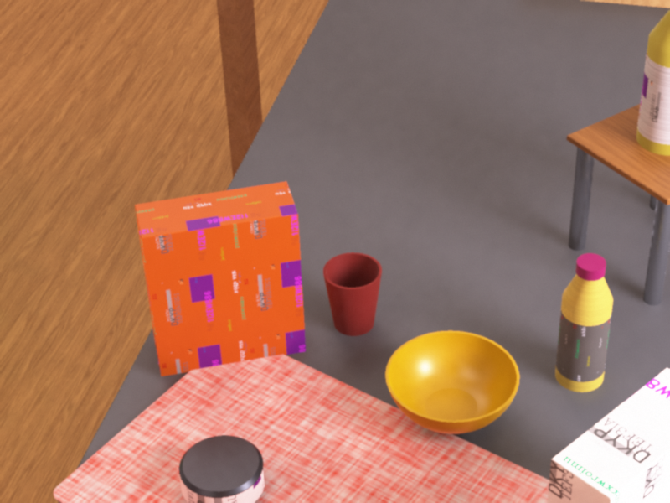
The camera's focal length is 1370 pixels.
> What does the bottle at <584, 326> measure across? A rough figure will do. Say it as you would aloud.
five centimetres
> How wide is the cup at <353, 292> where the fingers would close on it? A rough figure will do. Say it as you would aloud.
six centimetres
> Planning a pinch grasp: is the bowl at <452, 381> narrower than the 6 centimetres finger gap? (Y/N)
N
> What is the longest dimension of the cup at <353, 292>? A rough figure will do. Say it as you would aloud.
ten centimetres
